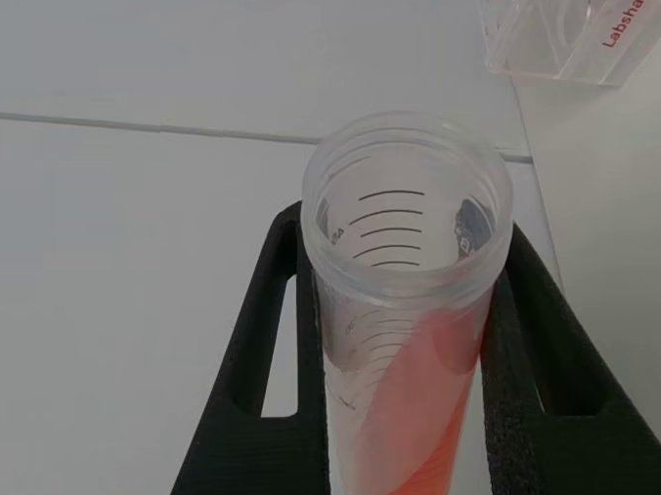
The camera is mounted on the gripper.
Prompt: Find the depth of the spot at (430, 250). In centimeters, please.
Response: I'd say 13.8 centimeters.

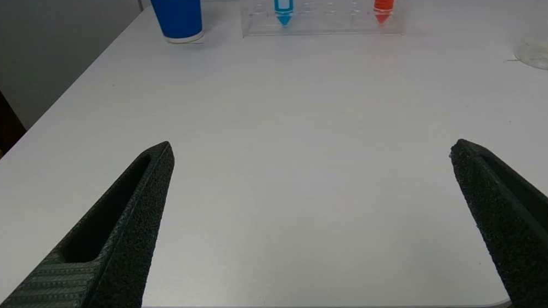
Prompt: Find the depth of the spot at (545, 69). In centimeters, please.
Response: I'd say 41.7 centimeters.

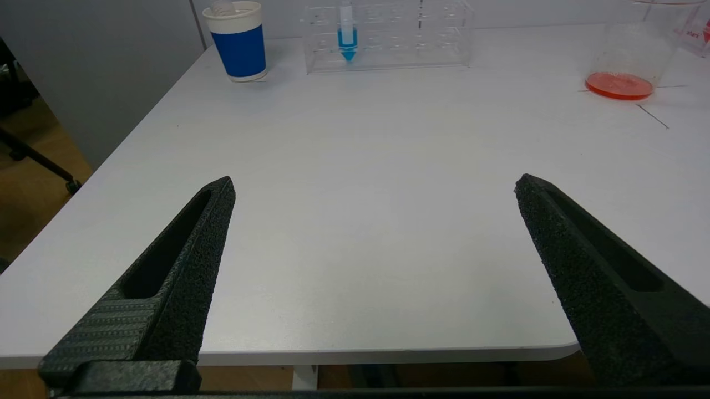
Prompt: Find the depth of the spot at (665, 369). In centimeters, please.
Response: I'd say 6.2 centimeters.

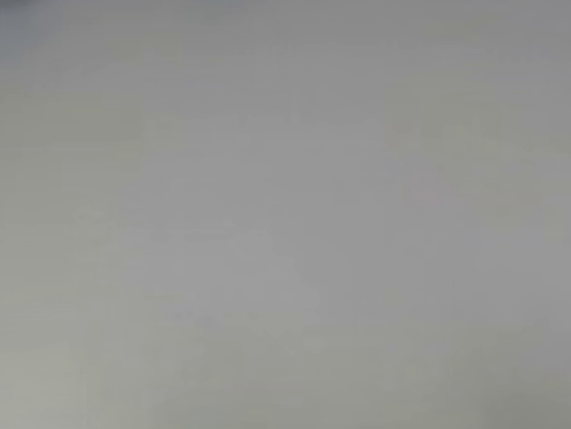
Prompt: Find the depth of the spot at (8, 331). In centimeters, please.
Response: I'd say 28.2 centimeters.

